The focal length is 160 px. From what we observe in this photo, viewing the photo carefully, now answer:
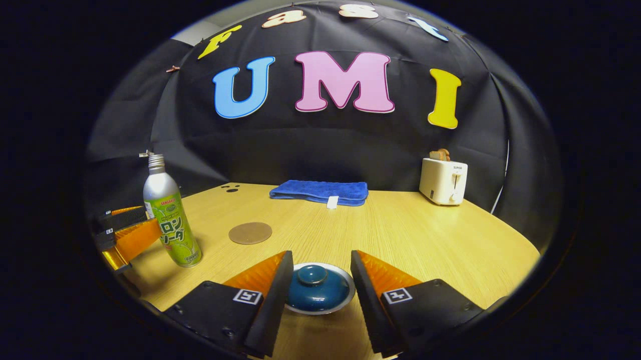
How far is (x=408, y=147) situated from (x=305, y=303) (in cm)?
66.3

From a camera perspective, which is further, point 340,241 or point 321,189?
point 321,189

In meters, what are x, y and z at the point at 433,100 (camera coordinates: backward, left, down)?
(-0.429, -0.444, -0.378)

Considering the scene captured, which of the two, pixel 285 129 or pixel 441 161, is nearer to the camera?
pixel 441 161

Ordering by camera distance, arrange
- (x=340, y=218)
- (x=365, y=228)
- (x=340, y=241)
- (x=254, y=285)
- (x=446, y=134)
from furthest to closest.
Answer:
(x=446, y=134) > (x=340, y=218) > (x=365, y=228) > (x=340, y=241) > (x=254, y=285)

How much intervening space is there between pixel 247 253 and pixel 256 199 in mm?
349

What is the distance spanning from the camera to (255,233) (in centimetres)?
31.3

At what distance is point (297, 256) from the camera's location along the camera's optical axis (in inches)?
9.74

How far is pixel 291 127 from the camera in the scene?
0.59 meters

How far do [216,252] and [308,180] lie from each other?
52.5 centimetres

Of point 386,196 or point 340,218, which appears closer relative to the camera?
point 340,218

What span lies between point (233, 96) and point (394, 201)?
816 mm

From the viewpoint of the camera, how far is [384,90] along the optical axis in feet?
1.53

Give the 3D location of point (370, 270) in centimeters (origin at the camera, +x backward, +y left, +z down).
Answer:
(-9.9, -3.6, 7.2)

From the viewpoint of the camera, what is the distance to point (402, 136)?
55.2 cm

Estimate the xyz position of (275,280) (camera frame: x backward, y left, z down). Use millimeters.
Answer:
(-84, 30, 71)

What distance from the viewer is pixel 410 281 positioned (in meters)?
0.07

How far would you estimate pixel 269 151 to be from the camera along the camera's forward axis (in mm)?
651

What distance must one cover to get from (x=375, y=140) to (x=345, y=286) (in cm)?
59.0

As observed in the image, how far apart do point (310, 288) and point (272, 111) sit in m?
0.65

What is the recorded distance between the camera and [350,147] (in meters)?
0.61

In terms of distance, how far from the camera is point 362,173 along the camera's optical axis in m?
0.66

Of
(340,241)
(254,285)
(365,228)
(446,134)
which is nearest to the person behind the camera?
(254,285)
